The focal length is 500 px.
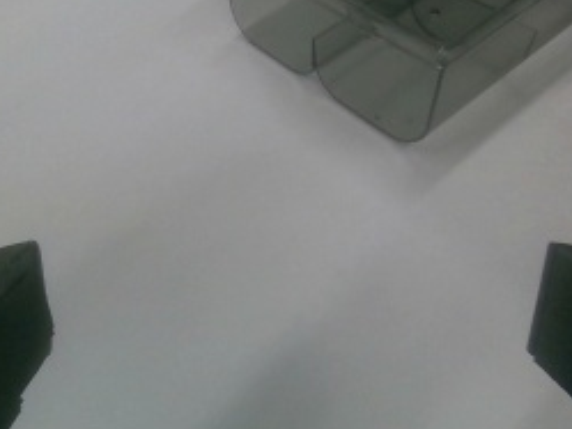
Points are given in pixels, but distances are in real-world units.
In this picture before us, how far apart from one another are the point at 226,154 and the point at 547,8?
0.133 meters

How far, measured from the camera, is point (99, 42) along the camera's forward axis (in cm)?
26.0

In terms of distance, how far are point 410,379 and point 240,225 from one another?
80 mm

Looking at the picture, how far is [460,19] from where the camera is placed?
0.246m

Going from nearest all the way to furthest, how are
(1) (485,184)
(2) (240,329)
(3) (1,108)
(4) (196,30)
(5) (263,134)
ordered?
(2) (240,329) → (1) (485,184) → (5) (263,134) → (3) (1,108) → (4) (196,30)

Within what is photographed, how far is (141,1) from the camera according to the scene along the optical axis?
279 millimetres

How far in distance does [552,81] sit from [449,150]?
6.0 cm

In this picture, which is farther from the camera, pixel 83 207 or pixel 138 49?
pixel 138 49

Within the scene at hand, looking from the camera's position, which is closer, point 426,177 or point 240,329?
point 240,329

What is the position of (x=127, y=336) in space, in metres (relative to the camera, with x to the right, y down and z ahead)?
(-0.055, 0.042, 0.167)

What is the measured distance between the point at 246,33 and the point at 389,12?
0.068 metres

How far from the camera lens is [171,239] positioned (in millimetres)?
188

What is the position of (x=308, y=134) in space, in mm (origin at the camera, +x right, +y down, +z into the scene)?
(9, -34, 214)

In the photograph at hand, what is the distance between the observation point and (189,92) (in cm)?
23.3

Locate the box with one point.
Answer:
(428,30)

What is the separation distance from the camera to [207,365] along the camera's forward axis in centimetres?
16.0

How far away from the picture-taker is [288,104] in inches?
8.84

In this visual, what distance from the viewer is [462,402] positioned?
15.2 centimetres
